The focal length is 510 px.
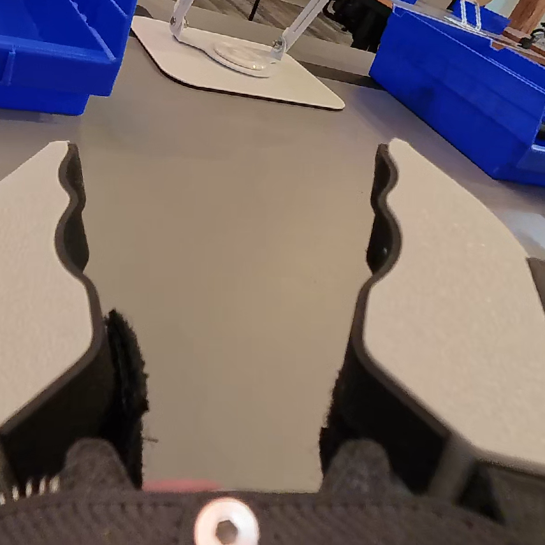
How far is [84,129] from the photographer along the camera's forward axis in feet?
1.04

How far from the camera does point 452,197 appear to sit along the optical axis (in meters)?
0.10

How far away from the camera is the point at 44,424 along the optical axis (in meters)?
0.07

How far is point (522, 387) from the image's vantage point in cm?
7.3

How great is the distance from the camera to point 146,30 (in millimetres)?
492

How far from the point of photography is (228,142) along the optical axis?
0.39 meters
